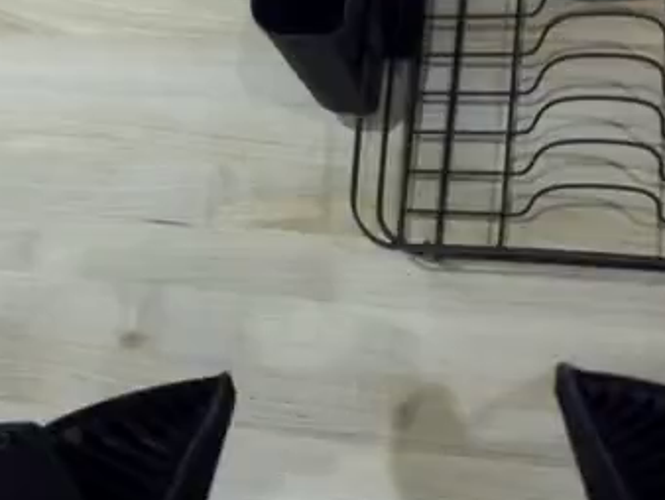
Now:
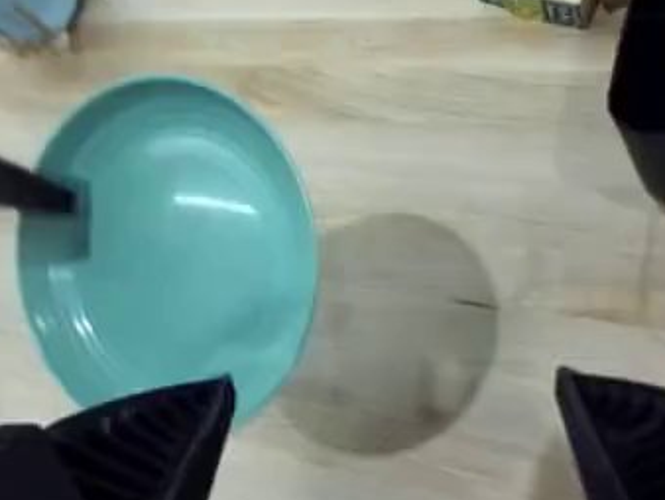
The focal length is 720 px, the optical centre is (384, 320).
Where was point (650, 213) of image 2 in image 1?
[331, 125]
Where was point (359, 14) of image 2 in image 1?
out of view
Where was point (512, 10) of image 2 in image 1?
out of view
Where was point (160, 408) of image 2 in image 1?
on the gripper
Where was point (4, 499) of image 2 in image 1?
on the gripper
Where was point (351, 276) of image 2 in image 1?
[37, 202]
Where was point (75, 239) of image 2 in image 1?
out of view
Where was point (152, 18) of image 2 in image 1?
out of view
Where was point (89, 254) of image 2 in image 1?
out of view
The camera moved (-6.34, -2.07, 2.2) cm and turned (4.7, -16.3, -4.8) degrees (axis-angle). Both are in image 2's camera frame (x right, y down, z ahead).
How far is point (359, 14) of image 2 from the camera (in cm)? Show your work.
Same point in image 1: out of view, so can't triangulate
Depth by eye: about 61.6 cm
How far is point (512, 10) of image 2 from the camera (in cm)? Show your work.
Same point in image 1: out of view, so can't triangulate
Depth by eye: about 55.3 cm
